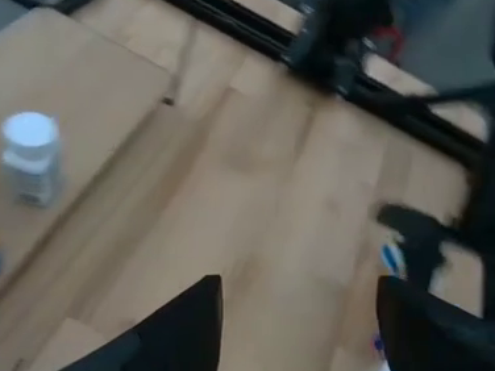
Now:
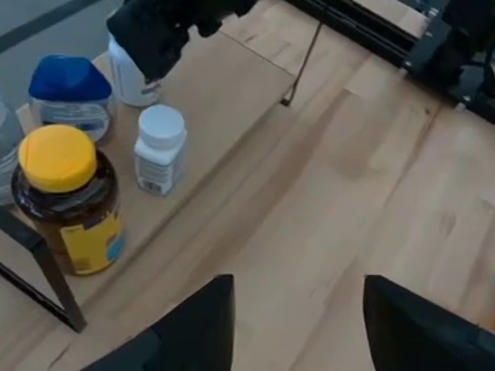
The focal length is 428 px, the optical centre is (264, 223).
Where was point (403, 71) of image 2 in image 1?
[283, 66]
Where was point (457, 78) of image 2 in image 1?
[333, 71]
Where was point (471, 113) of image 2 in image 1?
[349, 103]
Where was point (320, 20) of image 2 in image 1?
[198, 18]
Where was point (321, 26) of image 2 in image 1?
[198, 24]
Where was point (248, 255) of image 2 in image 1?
[144, 258]
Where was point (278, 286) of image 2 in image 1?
[177, 286]
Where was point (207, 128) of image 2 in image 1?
[87, 132]
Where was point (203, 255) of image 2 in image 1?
[95, 265]
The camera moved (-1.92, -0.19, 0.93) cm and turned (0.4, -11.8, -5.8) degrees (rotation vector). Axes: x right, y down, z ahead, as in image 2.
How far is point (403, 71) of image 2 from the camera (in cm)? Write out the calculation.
In image 1: (283, 66)
Lens distortion: small
With the camera's turn undone = (283, 66) rotated by (-0.4, 11.8, 5.8) degrees = (390, 71)
Shift in x = 390 − 403 = -13 px
Pixels from centre = 390 − 264 = 126 px
Depth = (focal length × move right − pixels from centre × move ahead) ÷ shift = (428 × (-1.92) − 126 × 0.93) ÷ (-13) = (-821.76 − 117.18) ÷ (-13) = -938.94 ÷ (-13) = 72.2 cm
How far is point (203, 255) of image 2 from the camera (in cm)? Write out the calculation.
In image 1: (95, 265)
Lens distortion: small
With the camera's turn undone = (95, 265) rotated by (-0.4, 11.8, 5.8) degrees = (187, 254)
Shift in x = 187 − 203 = -16 px
Pixels from centre = 187 − 264 = -77 px
Depth = (focal length × move right − pixels from centre × move ahead) ÷ shift = (428 × (-1.92) − (-77) × 0.93) ÷ (-16) = (-821.76 − (-71.61)) ÷ (-16) = -750.15 ÷ (-16) = 46.9 cm
